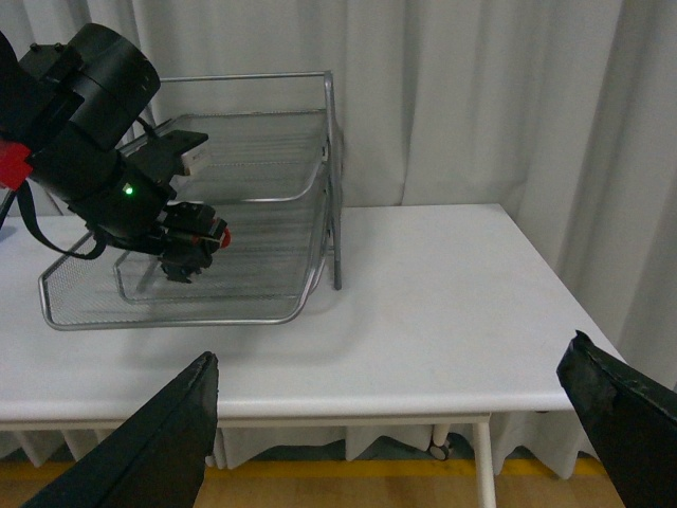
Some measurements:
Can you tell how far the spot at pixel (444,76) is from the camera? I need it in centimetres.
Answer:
Its depth is about 65 centimetres.
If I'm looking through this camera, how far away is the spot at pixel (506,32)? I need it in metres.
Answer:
Somewhere near 0.60 metres.
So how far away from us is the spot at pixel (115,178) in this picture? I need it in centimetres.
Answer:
31 centimetres or so.
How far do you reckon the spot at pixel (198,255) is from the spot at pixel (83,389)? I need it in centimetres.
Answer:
Best guess: 21 centimetres.
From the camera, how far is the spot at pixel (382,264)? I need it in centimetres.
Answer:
Maybe 63 centimetres.
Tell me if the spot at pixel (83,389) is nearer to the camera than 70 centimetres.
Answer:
yep
